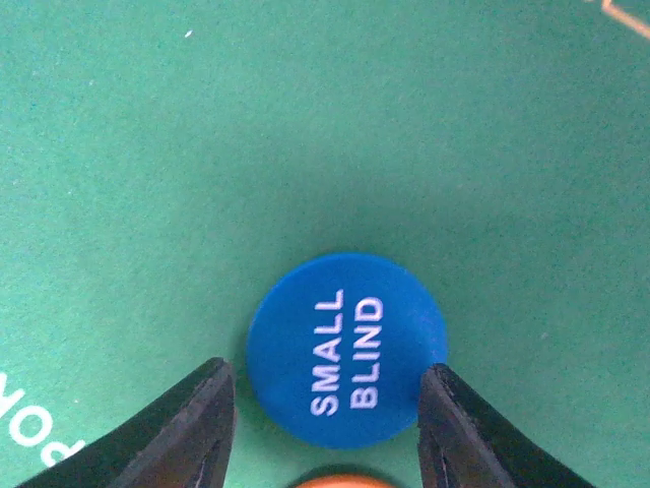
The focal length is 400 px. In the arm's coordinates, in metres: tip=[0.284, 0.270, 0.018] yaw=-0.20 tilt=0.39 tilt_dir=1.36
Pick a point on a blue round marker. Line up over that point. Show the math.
Blue round marker: at (346, 334)
Spot straight below the gripper: (330, 380)
Offset right in the image ≈ 0.004 m
Offset up in the image ≈ 0.012 m
Image right, in the arm's axes = (cos(yaw), sin(yaw)) = (cos(-0.20), sin(-0.20)) = (0.980, -0.199)
Image up, in the arm's axes = (-sin(yaw), cos(yaw)) = (0.199, 0.980)
Move = offset right × image right + offset up × image up = 0.004 × (0.980, -0.199) + 0.012 × (0.199, 0.980) = (0.006, 0.011) m
Goal = tip + move = (0.284, 0.270) + (0.006, 0.011) = (0.290, 0.281) m
Length of the move = √(0.006² + 0.011²) = 0.013 m
Lined up before moving (within 0.02 m)? 0.013 < 0.02, so yes
